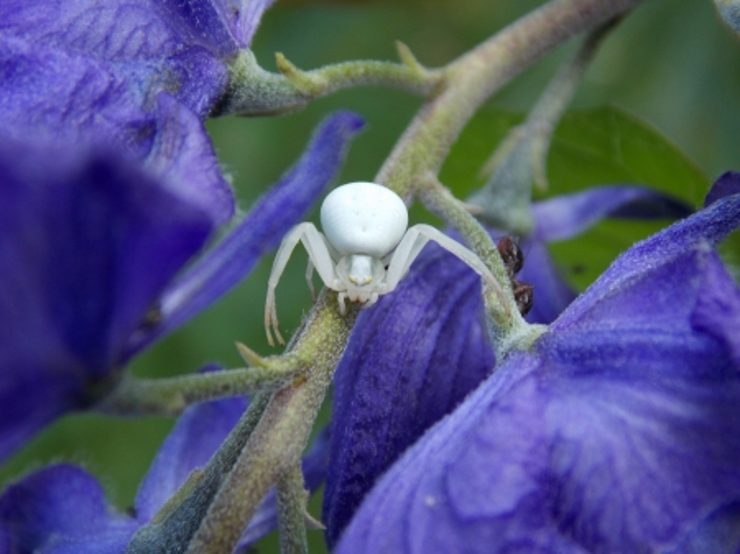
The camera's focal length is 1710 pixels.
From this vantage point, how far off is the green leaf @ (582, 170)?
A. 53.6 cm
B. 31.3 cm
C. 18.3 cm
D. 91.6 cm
C.
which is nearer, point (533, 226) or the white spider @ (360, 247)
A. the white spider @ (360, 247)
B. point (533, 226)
A.
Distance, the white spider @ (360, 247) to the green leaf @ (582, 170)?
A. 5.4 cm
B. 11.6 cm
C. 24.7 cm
A.
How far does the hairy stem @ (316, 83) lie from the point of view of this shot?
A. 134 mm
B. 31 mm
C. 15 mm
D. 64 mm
A.
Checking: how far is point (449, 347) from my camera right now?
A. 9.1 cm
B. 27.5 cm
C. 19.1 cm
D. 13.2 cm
D.
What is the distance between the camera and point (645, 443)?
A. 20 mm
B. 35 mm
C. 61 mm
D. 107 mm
D.
